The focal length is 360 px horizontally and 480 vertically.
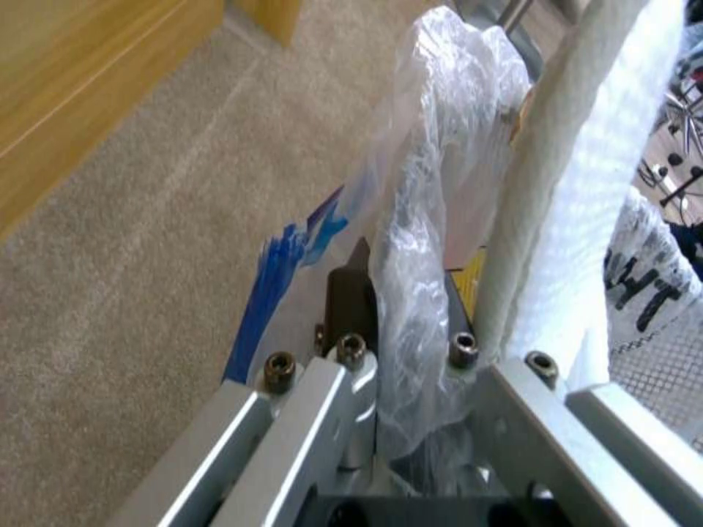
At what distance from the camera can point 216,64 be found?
26.03 inches

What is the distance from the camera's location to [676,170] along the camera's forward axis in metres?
2.079

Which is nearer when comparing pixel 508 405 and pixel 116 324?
pixel 508 405

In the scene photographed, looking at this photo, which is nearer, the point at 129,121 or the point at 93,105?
the point at 93,105

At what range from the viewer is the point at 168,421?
0.408 m

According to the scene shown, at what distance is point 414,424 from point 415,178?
0.057m

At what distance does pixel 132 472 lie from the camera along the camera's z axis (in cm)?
37.4

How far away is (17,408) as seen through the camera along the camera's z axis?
35.2cm

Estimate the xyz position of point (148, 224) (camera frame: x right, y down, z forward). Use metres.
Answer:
(-0.274, -0.042, 0.485)

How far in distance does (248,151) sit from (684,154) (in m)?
2.855

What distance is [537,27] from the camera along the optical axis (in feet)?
6.672

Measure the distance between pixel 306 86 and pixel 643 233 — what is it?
701mm

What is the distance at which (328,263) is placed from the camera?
0.459ft

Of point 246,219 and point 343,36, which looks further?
point 343,36

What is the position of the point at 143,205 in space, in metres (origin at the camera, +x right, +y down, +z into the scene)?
(-0.284, -0.063, 0.491)

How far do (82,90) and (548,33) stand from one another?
239.0cm

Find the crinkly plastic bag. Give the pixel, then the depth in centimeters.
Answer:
(428, 220), 11.5 centimeters

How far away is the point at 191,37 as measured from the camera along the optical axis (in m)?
0.623
